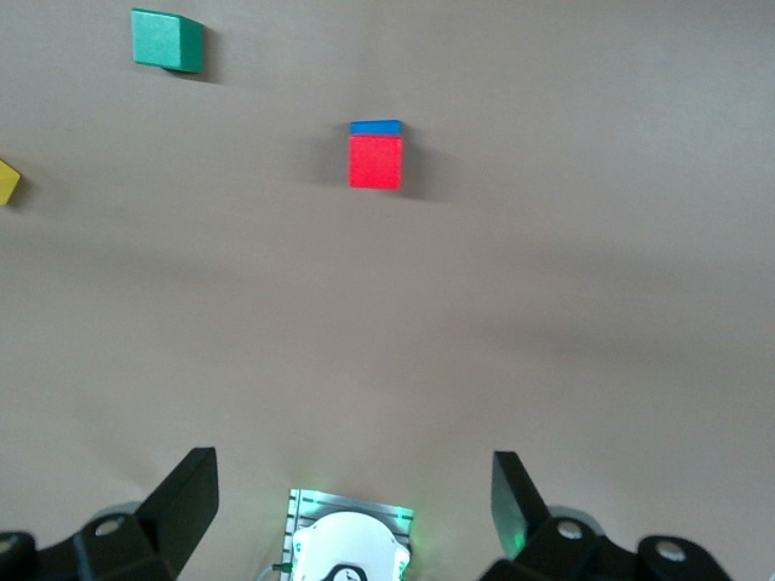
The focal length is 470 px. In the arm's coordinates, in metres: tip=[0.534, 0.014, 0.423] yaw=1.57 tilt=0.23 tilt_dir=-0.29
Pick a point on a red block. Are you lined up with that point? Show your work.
Red block: pixel (375, 154)
Going straight down, the gripper lands at: (401, 224)
Gap right in the image ≈ -0.020 m
Gap up in the image ≈ 0.087 m
Image right, in the arm's axes = (cos(yaw), sin(yaw)) = (cos(1.57), sin(1.57)) = (0.001, 1.000)
Image up, in the arm's axes = (-sin(yaw), cos(yaw)) = (-1.000, 0.001)
Move = gap right × image right + gap up × image up = -0.020 × (0.001, 1.000) + 0.087 × (-1.000, 0.001) = (-0.087, -0.020) m
New position = tip + move = (0.534, 0.014) + (-0.087, -0.020) = (0.447, -0.006) m
Distance to move = √((-0.087)² + (-0.020)²) = 0.089 m
Lined up (within 0.02 m)? 0.089 ≥ 0.02, so no
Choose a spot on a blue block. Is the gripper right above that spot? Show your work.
Blue block: pixel (380, 126)
Going straight down, the gripper lands at: (401, 224)
Gap right in the image ≈ -0.019 m
Gap up in the image ≈ 0.112 m
Image right, in the arm's axes = (cos(yaw), sin(yaw)) = (cos(1.57), sin(1.57)) = (0.001, 1.000)
Image up, in the arm's axes = (-sin(yaw), cos(yaw)) = (-1.000, 0.001)
Move = gap right × image right + gap up × image up = -0.019 × (0.001, 1.000) + 0.112 × (-1.000, 0.001) = (-0.112, -0.019) m
New position = tip + move = (0.534, 0.014) + (-0.112, -0.019) = (0.422, -0.005) m
Distance to move = √((-0.112)² + (-0.019)²) = 0.114 m
Lined up (within 0.02 m)? 0.114 ≥ 0.02, so no
